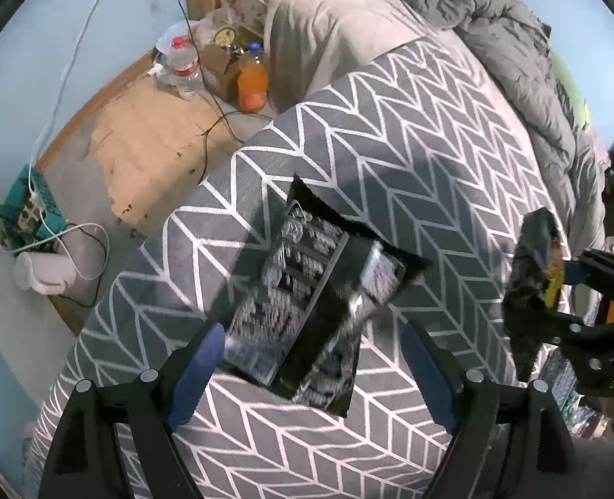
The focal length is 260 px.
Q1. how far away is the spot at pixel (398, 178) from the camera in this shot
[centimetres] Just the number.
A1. 16.5

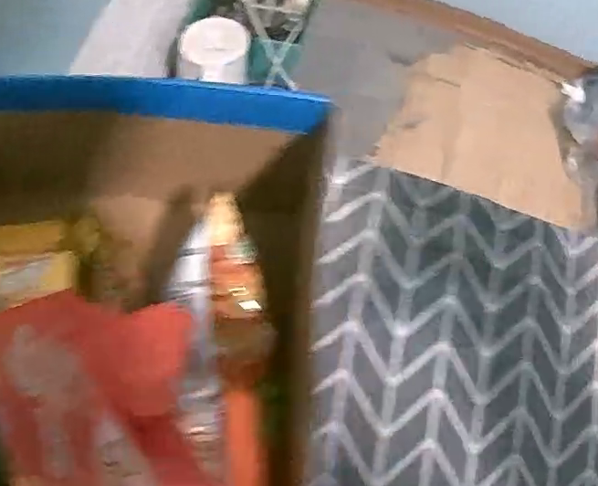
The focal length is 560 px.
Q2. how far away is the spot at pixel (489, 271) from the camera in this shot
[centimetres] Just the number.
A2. 33.5

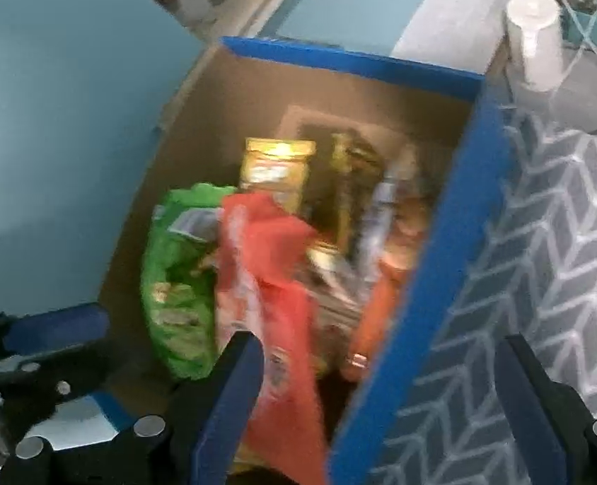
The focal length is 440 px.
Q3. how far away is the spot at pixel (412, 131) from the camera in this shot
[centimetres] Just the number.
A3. 31.3

